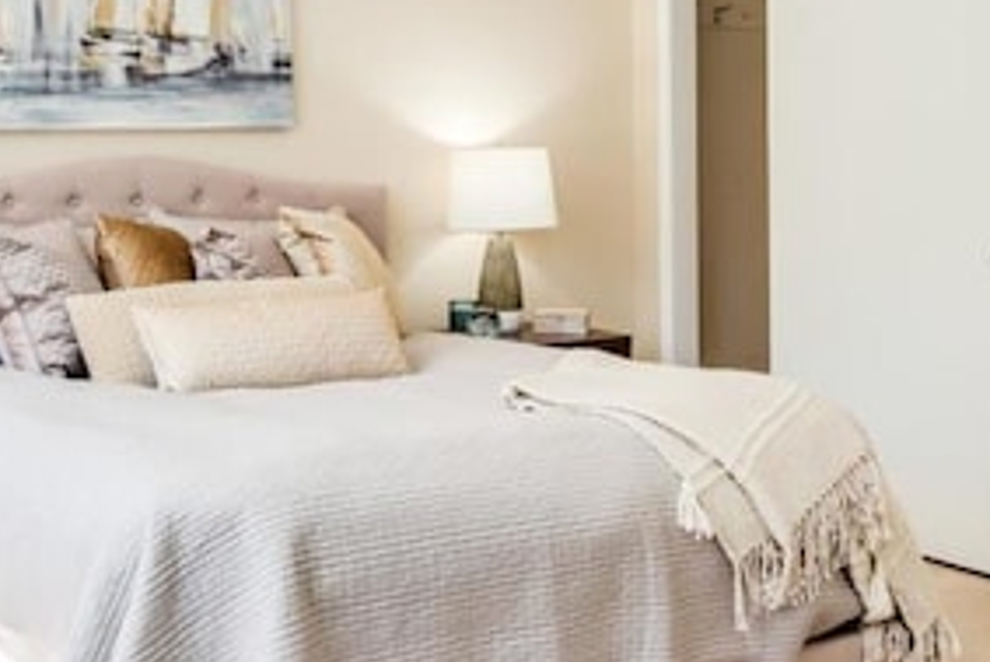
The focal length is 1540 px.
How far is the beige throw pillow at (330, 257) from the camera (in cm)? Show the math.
Edge pixels: (280, 209), (394, 307)
Physical size ≈ 39.8 cm
Size in the image = √((394 - 280)² + (307 - 209)²) = 150 px
Depth = focal length × physical size / size in the image = 1540 × 39.8 / 150 = 408.6 cm
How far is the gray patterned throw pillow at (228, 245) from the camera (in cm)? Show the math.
Edge pixels: (145, 217), (278, 226)
Physical size ≈ 34.0 cm
Size in the image = √((278 - 145)² + (226 - 217)²) = 133 px
Depth = focal length × physical size / size in the image = 1540 × 34.0 / 133 = 393.7 cm
